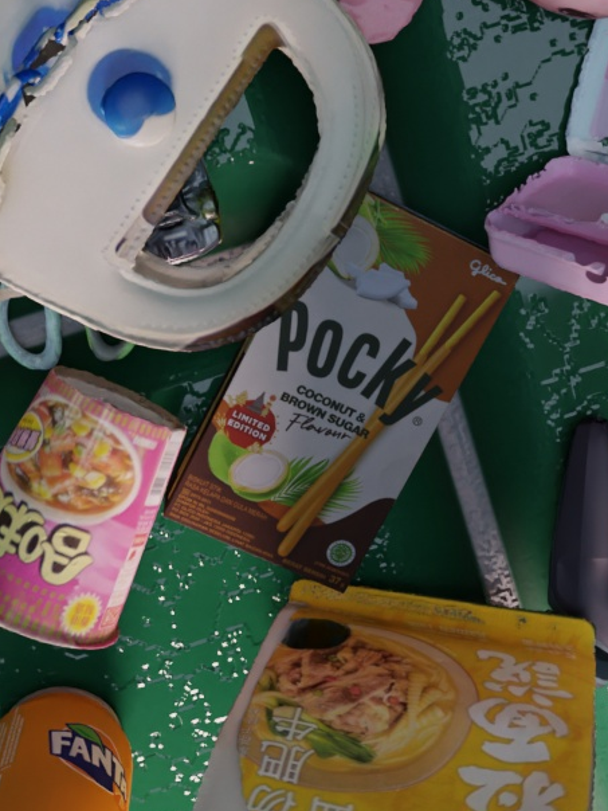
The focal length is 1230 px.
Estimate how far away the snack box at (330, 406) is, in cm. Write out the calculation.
Edges: (430, 221), (251, 554)
Real span ≈ 18.7 cm
Span in pixels = √((430 − 251)² + (554 − 221)²) = 378 px
Depth = focal length × real span / span in pixels = 1230 × 18.7 / 378 = 60.8 cm
